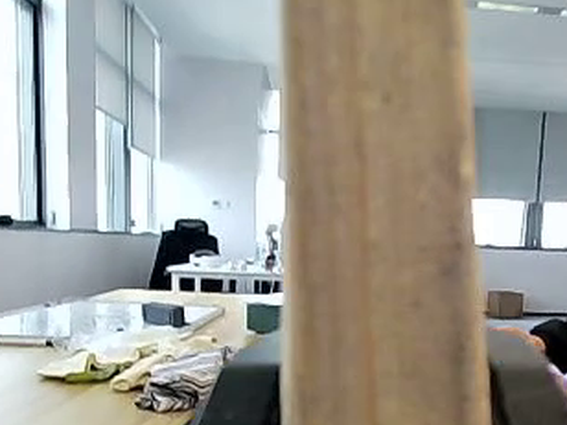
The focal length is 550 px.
1. What is the Euclidean distance between the surface at (34,418) and the surface at (140,392)? [cm] Tell me briefly.
It comes to 9.8 cm.
2. Which lies at a shorter distance from the camera: the surface at (161,398) or the surface at (310,100)? Tell me briefly.
The surface at (310,100), it seems.
3. Tell me how far into the scene the surface at (422,247) sits, measured from the camera. [cm] Tell me briefly.
Depth: 6.0 cm.
4. Need depth of the surface at (34,418) from the camera. [cm] Tell me briefly.
Estimated at 49.0 cm.
